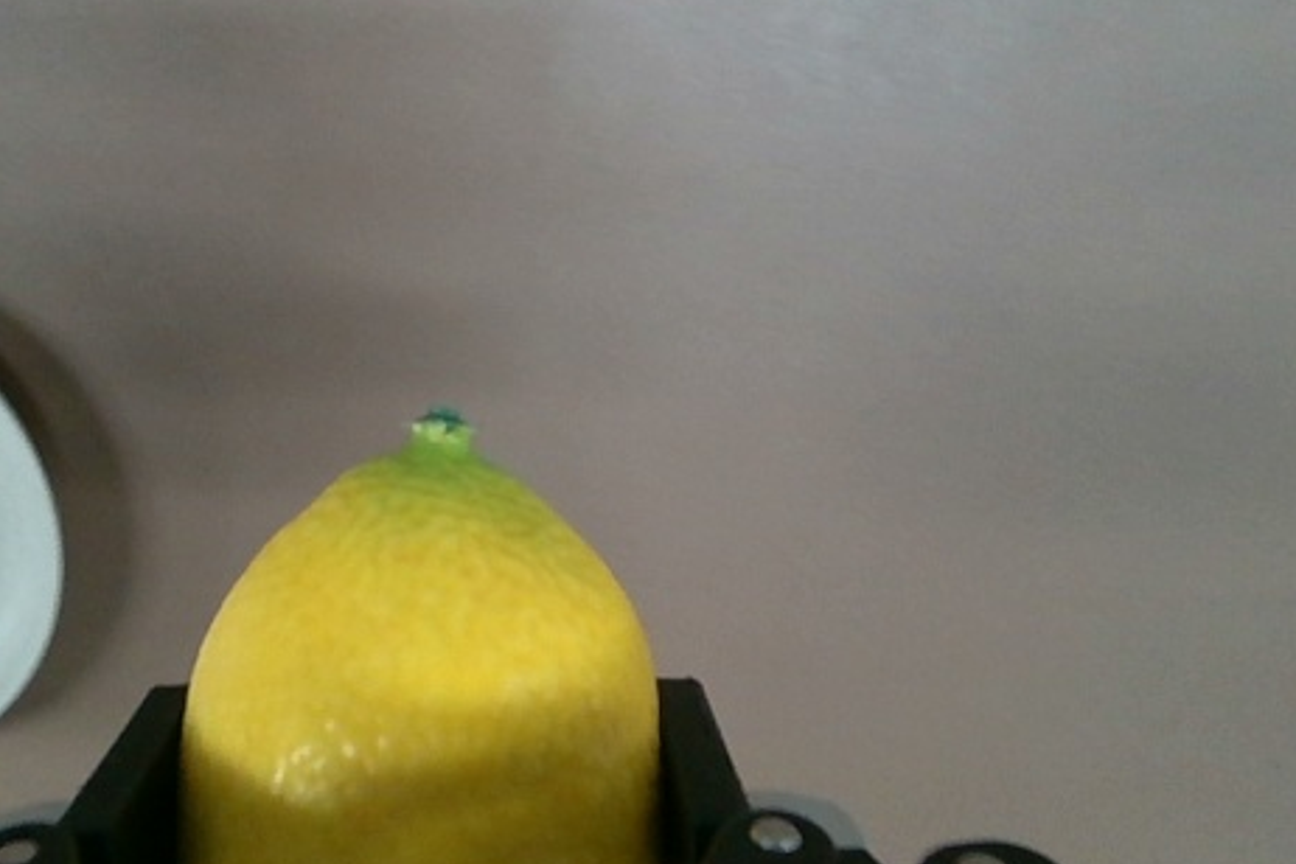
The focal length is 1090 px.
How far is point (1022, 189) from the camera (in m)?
0.355
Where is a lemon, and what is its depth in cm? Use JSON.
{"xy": [419, 761], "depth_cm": 11.3}
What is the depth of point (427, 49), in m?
0.347
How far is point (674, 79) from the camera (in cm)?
34.8
